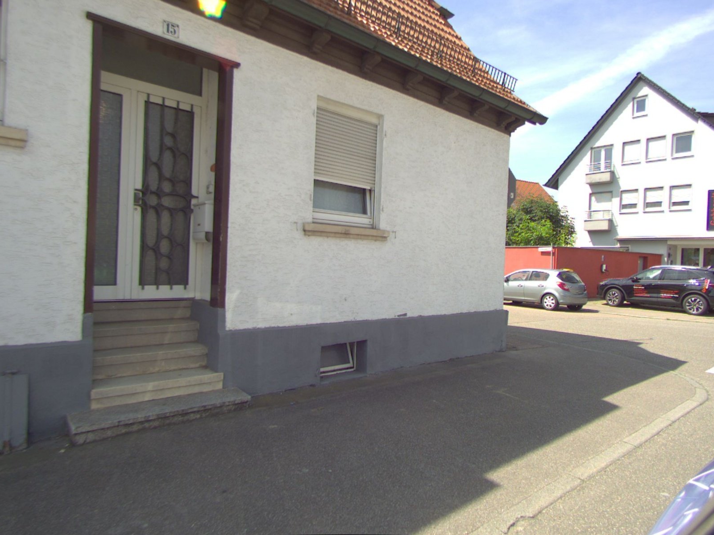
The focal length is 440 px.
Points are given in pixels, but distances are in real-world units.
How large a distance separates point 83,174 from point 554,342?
26.4 feet

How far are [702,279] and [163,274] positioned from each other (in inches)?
696

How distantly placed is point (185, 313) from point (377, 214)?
2538 millimetres

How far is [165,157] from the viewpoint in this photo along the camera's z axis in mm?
4955

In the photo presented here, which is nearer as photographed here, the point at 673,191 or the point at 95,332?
the point at 95,332

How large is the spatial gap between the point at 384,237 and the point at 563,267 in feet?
42.1

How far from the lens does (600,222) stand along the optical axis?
88.5 ft

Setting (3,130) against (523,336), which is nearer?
(3,130)

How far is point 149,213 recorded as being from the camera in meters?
4.45

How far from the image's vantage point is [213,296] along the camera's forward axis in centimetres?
440

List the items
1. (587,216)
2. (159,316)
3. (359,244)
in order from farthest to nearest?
(587,216)
(359,244)
(159,316)

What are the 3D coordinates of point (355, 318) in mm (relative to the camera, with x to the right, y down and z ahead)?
(-20, 592, 5303)

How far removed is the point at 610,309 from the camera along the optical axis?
16161 millimetres

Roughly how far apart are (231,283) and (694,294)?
17.2m

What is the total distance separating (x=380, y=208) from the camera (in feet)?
18.2

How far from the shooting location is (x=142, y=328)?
4184mm

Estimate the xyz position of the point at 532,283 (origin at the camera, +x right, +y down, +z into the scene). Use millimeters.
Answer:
(6427, 549, 16434)

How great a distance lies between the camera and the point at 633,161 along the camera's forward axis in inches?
1029

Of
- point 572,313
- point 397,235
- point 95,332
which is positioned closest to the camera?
point 95,332

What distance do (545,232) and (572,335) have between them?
12.2m

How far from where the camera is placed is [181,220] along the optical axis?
468 cm

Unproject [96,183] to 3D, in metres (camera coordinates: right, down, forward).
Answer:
(-2.08, -0.64, 3.46)

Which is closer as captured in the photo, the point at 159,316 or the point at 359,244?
the point at 159,316
